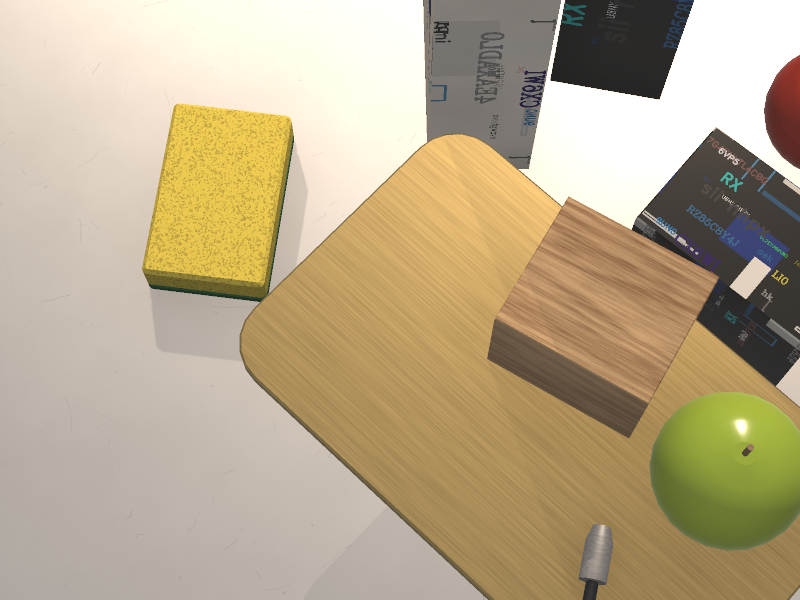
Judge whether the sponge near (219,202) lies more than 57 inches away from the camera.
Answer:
no
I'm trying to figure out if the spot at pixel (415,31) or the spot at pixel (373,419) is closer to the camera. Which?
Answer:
the spot at pixel (373,419)
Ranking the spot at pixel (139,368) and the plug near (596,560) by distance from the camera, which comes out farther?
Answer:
the spot at pixel (139,368)
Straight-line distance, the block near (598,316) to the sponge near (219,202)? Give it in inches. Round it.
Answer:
~9 inches
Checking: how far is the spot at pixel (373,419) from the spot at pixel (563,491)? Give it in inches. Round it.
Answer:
~4 inches
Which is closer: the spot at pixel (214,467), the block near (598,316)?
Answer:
the block near (598,316)
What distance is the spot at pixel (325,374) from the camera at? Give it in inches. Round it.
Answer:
~27 inches
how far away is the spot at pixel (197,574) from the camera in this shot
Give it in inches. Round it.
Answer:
~29 inches
